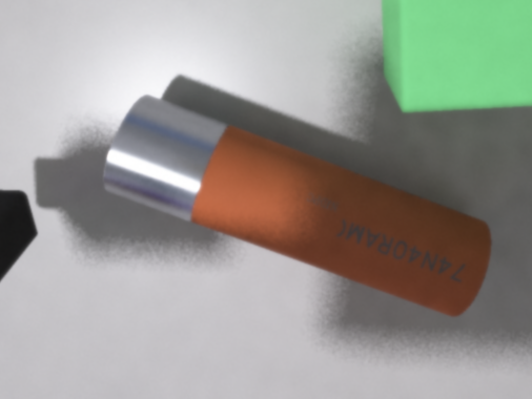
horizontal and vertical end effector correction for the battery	left by 0.5 centimetres; up by 0.8 centimetres
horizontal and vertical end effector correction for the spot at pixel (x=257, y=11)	left by 1.3 centimetres; up by 3.3 centimetres
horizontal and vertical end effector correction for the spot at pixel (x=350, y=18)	right by 0.4 centimetres; up by 3.2 centimetres
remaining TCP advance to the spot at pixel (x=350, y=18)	1.6 centimetres
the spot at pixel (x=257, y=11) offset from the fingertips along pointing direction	1.7 centimetres
